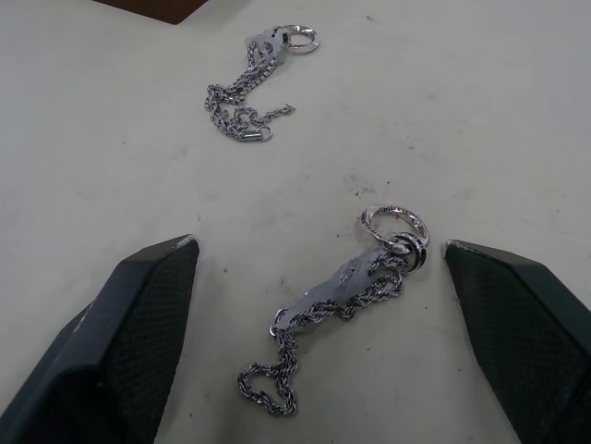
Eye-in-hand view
* **the surface at (284, 266) distance to camera:** 110 mm.
* **the surface at (232, 340) distance to camera:** 98 mm.
* **the surface at (316, 288) distance to camera:** 98 mm.
